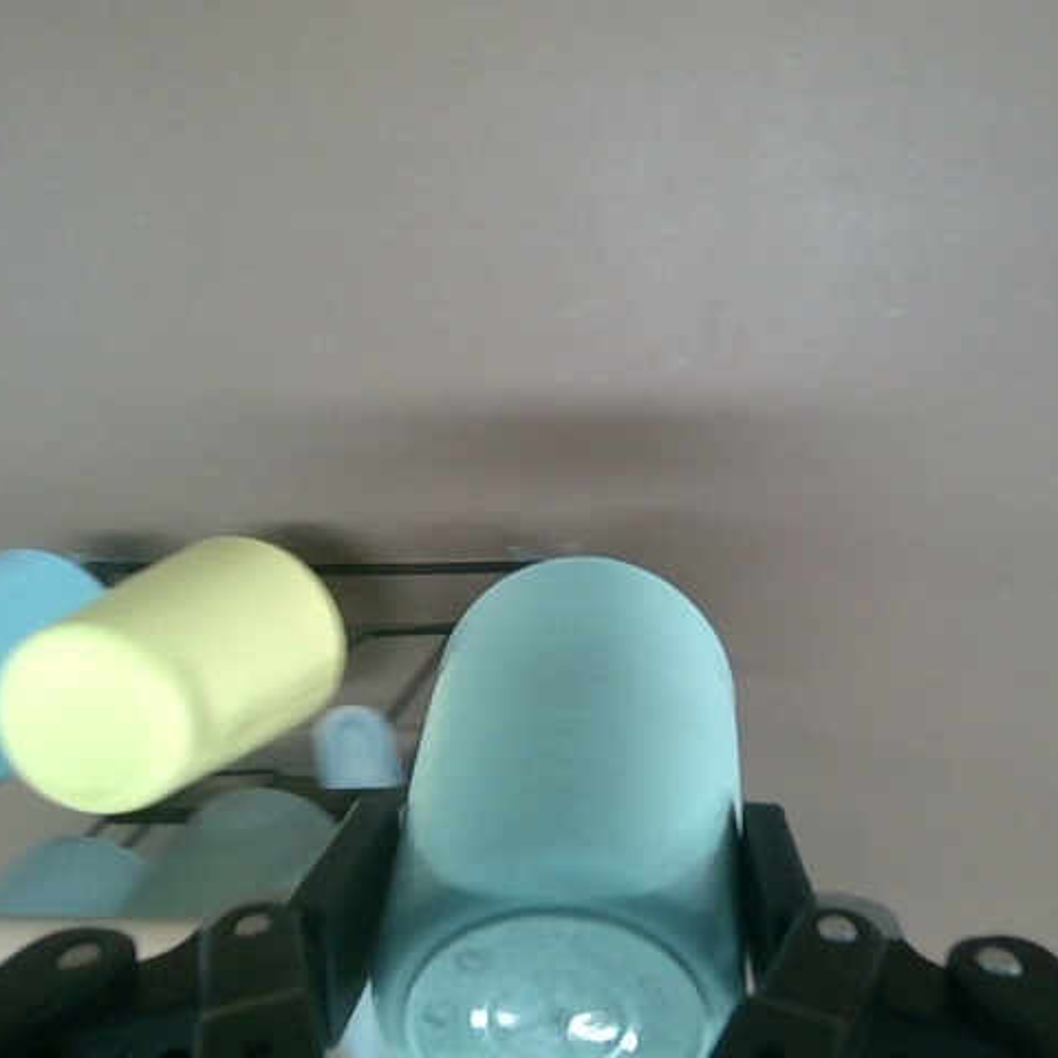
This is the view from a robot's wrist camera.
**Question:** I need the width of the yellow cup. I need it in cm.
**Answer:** 6.3

